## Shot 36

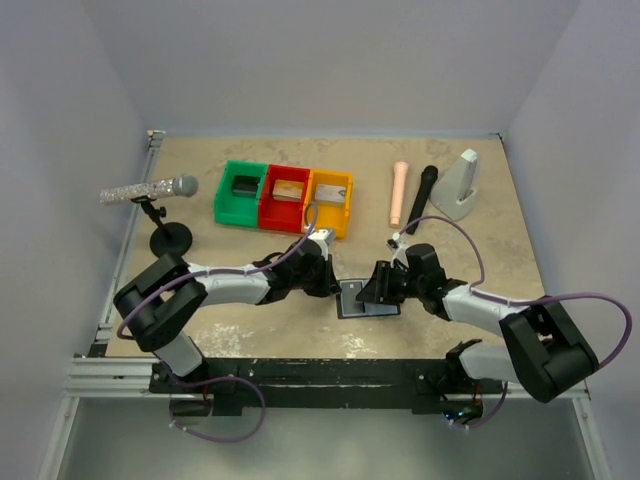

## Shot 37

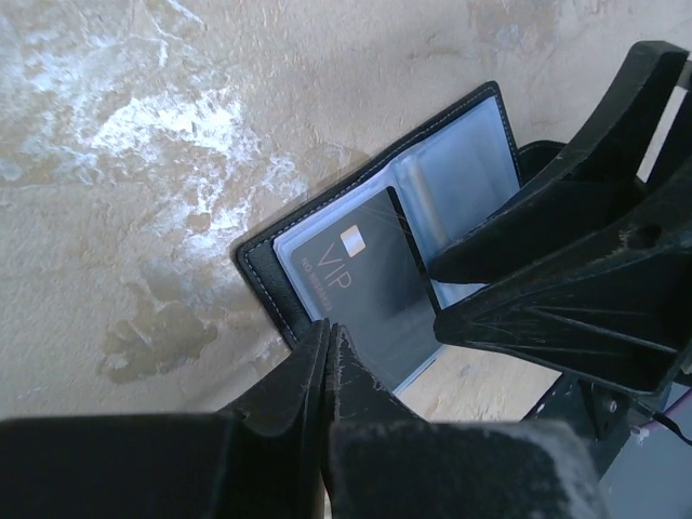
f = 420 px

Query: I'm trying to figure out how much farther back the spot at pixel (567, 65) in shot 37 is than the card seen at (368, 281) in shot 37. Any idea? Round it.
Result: approx. 7 cm
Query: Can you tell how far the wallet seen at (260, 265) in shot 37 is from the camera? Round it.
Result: approx. 15 cm
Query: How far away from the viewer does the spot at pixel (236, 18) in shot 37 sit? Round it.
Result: approx. 14 cm
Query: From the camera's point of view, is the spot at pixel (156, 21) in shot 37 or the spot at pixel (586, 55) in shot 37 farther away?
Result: the spot at pixel (586, 55) in shot 37
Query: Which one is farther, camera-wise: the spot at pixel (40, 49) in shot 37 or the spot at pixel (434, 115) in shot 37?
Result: the spot at pixel (434, 115) in shot 37
